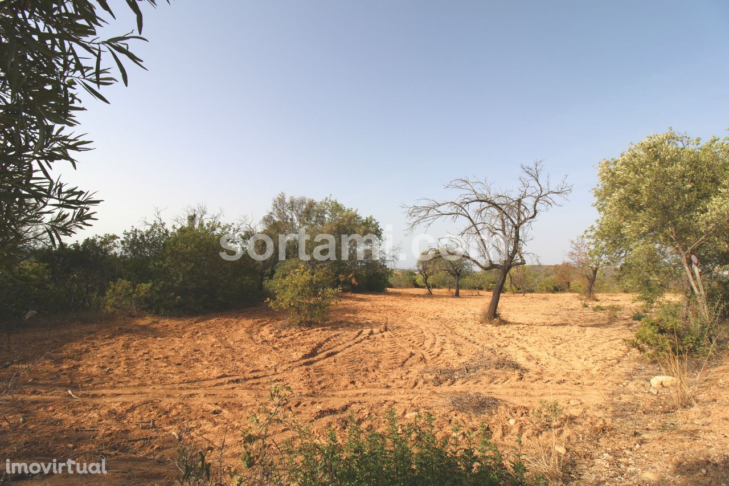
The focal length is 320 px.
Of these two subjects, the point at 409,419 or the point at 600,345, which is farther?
the point at 600,345

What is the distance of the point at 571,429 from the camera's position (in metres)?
3.71

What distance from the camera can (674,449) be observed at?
2939 mm

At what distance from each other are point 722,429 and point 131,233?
1403 cm

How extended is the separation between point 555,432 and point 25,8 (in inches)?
213

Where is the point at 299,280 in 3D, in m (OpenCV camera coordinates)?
(-1.89, 1.09, 9.18)

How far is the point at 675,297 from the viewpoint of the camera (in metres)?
11.1

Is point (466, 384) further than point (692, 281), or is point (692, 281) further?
point (692, 281)

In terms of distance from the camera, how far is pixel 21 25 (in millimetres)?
1583

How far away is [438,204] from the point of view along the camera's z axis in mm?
10141

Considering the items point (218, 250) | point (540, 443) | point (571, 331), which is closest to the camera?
point (540, 443)

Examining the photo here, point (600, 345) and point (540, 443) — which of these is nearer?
point (540, 443)

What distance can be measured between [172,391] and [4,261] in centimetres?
311

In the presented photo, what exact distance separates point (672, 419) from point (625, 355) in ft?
11.3

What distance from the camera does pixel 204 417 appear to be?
151 inches

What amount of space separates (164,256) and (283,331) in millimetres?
5435

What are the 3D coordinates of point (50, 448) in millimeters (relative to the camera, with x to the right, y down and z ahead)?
(-2917, 1913, 2943)

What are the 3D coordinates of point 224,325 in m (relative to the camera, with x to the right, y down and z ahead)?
(-3.97, 2.33, 8.98)

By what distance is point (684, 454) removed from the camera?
9.23 feet

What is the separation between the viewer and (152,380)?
4.86 meters

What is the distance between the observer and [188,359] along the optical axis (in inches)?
232

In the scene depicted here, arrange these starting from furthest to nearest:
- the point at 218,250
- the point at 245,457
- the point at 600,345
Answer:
the point at 218,250 → the point at 600,345 → the point at 245,457

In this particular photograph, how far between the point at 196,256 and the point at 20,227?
30.0ft
